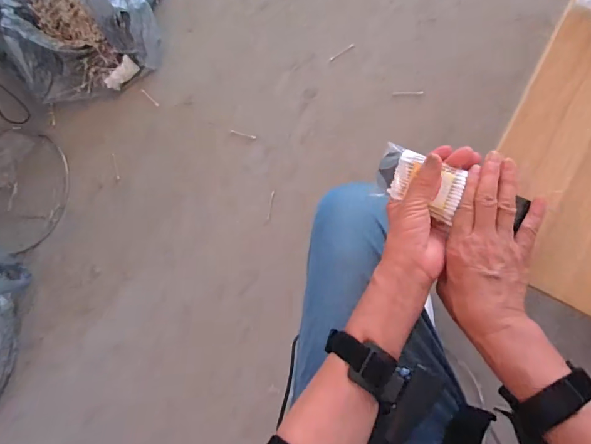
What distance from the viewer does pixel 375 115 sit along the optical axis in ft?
3.043

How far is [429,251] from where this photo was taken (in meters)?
0.374

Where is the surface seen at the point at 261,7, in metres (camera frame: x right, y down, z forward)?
(-0.086, -0.572, 0.966)

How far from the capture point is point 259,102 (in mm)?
969

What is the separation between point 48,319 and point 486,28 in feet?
4.253

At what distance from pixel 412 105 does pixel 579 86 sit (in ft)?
1.794

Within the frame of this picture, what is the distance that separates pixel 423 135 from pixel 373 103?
149 millimetres

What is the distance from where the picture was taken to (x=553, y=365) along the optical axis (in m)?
0.312

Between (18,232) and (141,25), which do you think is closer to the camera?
(141,25)

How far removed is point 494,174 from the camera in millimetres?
375

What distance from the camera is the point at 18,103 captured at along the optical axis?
1.048 m

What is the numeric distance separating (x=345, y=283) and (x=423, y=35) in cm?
72.1

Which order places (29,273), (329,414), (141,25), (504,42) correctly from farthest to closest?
(29,273), (141,25), (504,42), (329,414)

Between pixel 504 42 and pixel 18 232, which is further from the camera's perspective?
pixel 18 232

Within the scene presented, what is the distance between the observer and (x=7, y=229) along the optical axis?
43.04 inches

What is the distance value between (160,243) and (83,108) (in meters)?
0.431

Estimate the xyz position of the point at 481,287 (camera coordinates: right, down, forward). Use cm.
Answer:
(17.3, 5.9, 34.8)

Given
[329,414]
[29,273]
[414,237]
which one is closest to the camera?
[329,414]

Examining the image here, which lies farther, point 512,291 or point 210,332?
point 210,332

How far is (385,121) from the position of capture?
92.3 centimetres

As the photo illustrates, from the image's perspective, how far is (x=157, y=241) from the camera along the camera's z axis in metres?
1.019

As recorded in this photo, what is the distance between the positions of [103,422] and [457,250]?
1.080 m

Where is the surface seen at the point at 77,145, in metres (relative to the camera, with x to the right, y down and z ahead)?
(-0.581, -0.214, 1.068)
